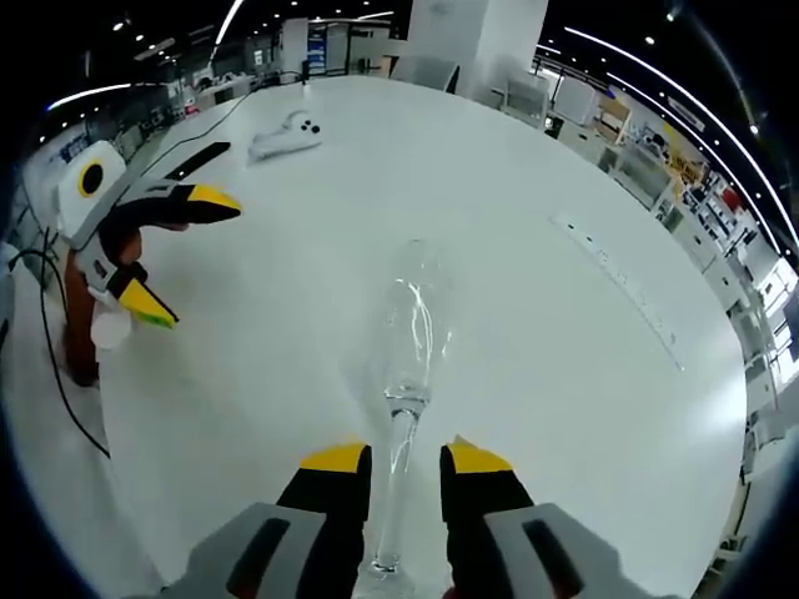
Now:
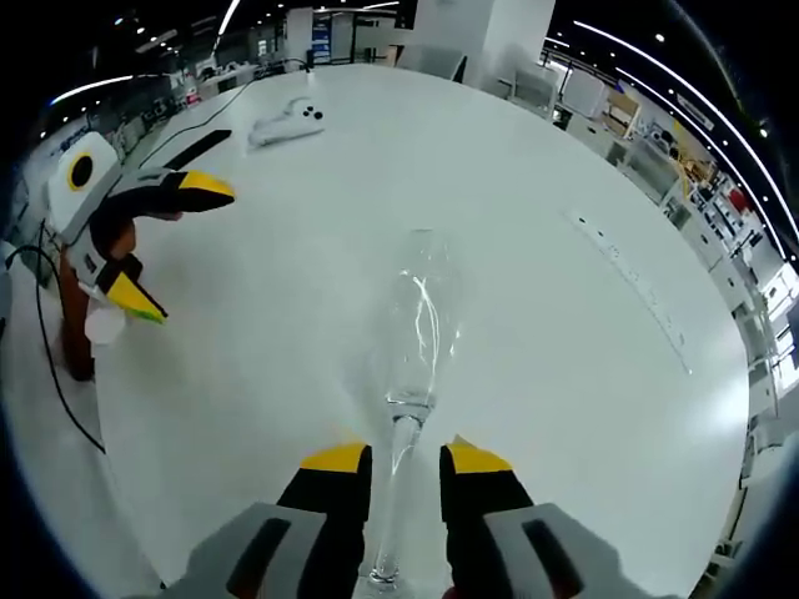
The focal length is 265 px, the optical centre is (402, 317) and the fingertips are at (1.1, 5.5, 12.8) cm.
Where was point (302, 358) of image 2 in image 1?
[305, 362]
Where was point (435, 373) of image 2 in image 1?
[429, 367]
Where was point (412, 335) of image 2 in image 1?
[409, 338]
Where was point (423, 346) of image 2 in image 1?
[419, 347]
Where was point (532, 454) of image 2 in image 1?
[531, 456]
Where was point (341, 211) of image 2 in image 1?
[339, 223]
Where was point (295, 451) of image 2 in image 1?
[295, 451]
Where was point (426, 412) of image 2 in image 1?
[422, 407]
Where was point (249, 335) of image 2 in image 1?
[253, 339]
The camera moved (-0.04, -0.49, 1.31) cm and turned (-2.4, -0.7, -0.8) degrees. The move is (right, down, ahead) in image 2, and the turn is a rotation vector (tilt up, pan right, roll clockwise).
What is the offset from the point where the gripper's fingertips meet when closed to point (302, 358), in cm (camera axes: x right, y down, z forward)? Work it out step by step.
Match in image 1: (305, 362)
Lens distortion: small
Without the rotation = (305, 362) rotated by (2.4, 0.7, 0.8) degrees = (309, 349)
Disparity in y = 349 - 358 = -9 px, too small to triangulate
Depth by eye ≈ 17.2 cm
Right of the camera ≈ -6.9 cm
Down from the camera ≈ 2.9 cm
From the fingertips = (right, down, depth) - fingertips = (-6.9, 2.9, 17.2) - (1.1, 5.5, 12.8) = (-8.0, -2.6, 4.4) cm
Between the fingers? no
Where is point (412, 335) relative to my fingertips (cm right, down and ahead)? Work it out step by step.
Match in image 1: (409, 338)
Lens distortion: small
Without the rotation = (409, 338) rotated by (2.4, 0.7, 0.8) degrees = (412, 327)
Disparity in y = 327 - 335 = -8 px, too small to triangulate
Depth by eye ≈ 19.0 cm
Right of the camera = (x - centre x) * depth / focal length = (412 - 402) * 19.0 / 265 = 0.7 cm
Down from the camera = (y - centre y) * depth / focal length = (335 - 317) * 19.0 / 265 = 1.3 cm
From the fingertips = (right, down, depth) - fingertips = (0.7, 1.3, 19.0) - (1.1, 5.5, 12.8) = (-0.4, -4.2, 6.2) cm
Between the fingers? no
